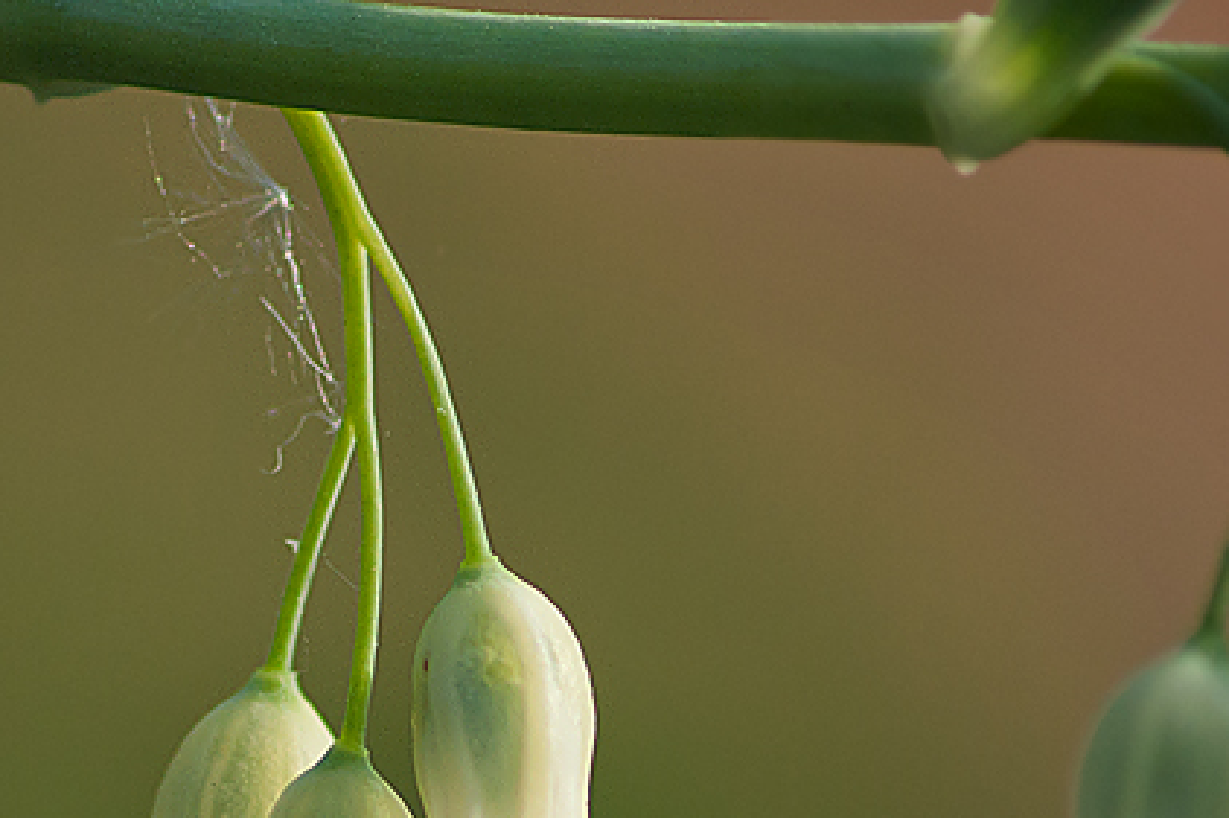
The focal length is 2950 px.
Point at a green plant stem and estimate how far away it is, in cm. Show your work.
Position in the image: (353, 400)
Endpoints: (315, 112), (359, 755)
Span in the image = sqrt((359 - 315)^2 + (755 - 112)^2) = 645 px
Actual span ≈ 1.6 cm
Depth = focal length * actual span / span in the image = 2950 * 1.6 / 645 = 7.3 cm
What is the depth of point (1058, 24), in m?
0.065
